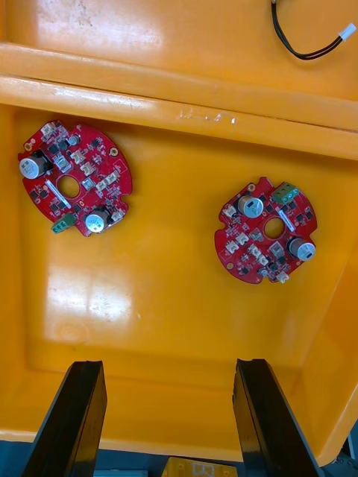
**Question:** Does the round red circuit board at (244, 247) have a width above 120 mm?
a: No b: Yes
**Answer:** a

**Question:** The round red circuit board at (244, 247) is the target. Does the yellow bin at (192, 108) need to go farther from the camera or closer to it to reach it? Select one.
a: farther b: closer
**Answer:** a

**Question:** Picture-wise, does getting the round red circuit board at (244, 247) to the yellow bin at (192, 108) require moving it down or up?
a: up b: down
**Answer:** a

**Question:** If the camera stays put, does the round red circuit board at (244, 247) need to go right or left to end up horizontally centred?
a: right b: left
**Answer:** b

